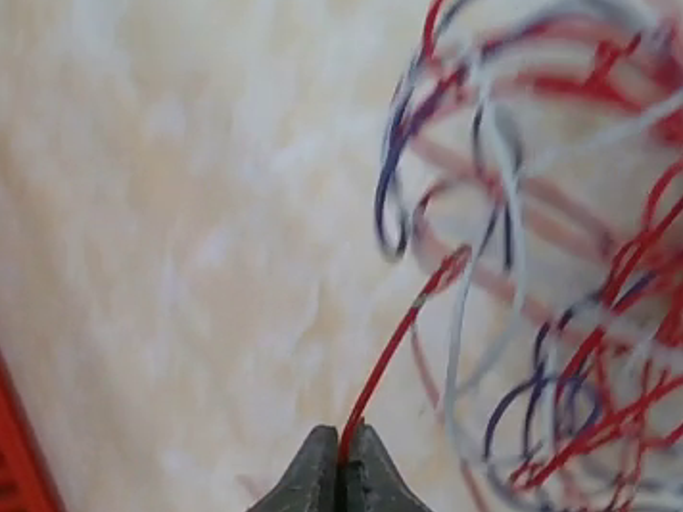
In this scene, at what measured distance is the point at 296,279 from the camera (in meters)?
0.26

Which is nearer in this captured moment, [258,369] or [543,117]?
[543,117]

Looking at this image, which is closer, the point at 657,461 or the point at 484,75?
the point at 657,461

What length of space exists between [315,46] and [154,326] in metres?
0.13

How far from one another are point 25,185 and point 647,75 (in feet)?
0.92

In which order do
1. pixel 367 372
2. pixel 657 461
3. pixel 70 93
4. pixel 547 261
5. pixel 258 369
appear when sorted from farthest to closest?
1. pixel 70 93
2. pixel 258 369
3. pixel 367 372
4. pixel 547 261
5. pixel 657 461

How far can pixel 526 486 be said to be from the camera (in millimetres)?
209

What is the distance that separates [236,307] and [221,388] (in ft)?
0.10

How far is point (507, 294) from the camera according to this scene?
0.708 ft

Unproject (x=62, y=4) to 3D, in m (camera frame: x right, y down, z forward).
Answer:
(-0.122, -0.109, 0.346)

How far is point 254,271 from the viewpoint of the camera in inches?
10.78

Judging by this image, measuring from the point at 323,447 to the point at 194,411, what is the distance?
0.18m

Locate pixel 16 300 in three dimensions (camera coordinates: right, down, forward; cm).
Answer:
(-15.6, 2.2, 36.3)

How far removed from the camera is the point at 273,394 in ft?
0.87

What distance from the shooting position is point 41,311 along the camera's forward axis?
0.35 metres

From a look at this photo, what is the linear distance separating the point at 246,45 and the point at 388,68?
6.3 centimetres

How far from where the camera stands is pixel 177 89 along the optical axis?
30.0 centimetres

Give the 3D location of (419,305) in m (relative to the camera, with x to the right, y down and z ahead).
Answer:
(0.024, 0.016, 0.230)

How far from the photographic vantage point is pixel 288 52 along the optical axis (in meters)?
0.27

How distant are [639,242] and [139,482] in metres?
0.22

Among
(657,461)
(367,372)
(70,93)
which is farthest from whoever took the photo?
(70,93)

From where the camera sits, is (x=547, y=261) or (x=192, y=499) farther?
(x=192, y=499)

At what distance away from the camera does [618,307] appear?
197 mm
